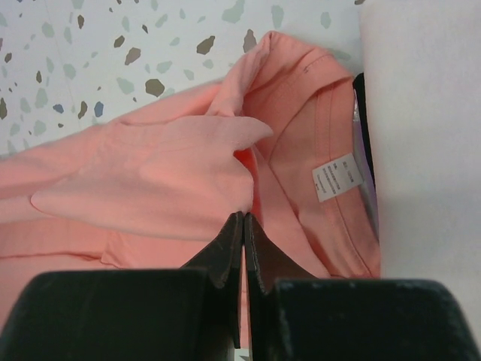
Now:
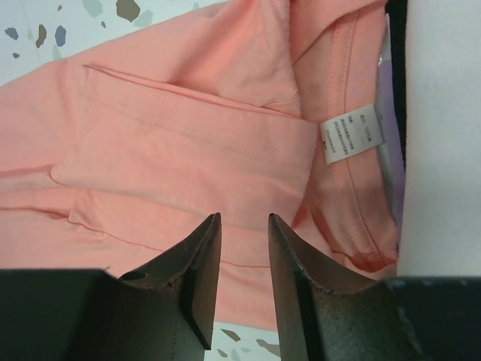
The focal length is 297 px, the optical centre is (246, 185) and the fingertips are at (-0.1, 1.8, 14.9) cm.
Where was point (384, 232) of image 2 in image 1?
[373, 256]
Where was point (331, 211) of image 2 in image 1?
[327, 241]
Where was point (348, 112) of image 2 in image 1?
[333, 160]
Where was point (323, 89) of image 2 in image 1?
[312, 143]
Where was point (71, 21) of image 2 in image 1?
[108, 98]
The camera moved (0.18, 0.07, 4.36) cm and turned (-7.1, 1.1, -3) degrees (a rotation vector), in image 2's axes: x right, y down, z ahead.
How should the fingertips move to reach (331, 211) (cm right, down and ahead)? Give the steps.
Same point in image 1: (327, 241)
Lens distortion: small
Corrected for the turn = (327, 241) rotated by (7.1, -1.1, 3) degrees = (318, 207)
Parallax in x = 318 - 331 = -13 px
Pixels from centre = 318 - 246 = 72 px
Depth = (focal length × move right - pixels from centre × move ahead) / parallax = (297 × 0.18 - 72 × 4.36) / (-13) = (53.46 - 313.92) / (-13) = -260.46 / (-13) = 20.0 cm
Right of the camera = (x - centre x) × depth / focal length = (331 - 246) × 20.0 / 297 = 5.7 cm
Down from the camera = (y - centre y) × depth / focal length = (211 - 185) × 20.0 / 297 = 1.8 cm
Offset = (right, down, depth) - fingertips = (5.7, 1.8, 20.0) - (-0.1, 1.8, 14.9) = (5.8, 0.0, 5.1) cm
Between the fingers? no
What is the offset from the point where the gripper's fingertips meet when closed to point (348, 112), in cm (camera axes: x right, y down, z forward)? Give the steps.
Same point in image 1: (333, 160)
Lens distortion: small
Corrected for the turn = (333, 160) rotated by (7.1, -1.1, 3) degrees = (330, 127)
Parallax in x = 330 - 348 = -18 px
Pixels from centre = 330 - 246 = 84 px
Depth = (focal length × move right - pixels from centre × move ahead) / parallax = (297 × 0.18 - 84 × 4.36) / (-18) = (53.46 - 366.24) / (-18) = -312.78 / (-18) = 17.4 cm
Right of the camera = (x - centre x) × depth / focal length = (348 - 246) × 17.4 / 297 = 6.0 cm
Down from the camera = (y - centre y) × depth / focal length = (112 - 185) × 17.4 / 297 = -4.3 cm
Offset = (right, down, depth) - fingertips = (6.0, -4.3, 17.4) - (-0.1, 1.8, 14.9) = (6.1, -6.1, 2.5) cm
Between the fingers? no
